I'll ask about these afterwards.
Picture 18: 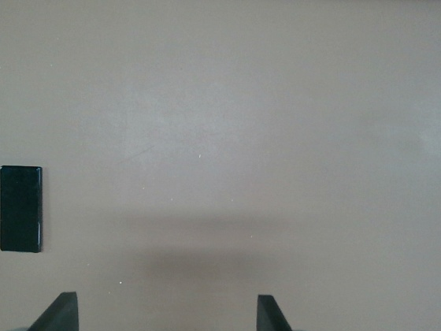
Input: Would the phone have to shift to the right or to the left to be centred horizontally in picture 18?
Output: right
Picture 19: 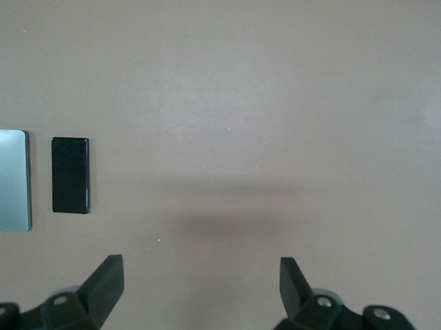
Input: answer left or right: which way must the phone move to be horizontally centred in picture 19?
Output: right
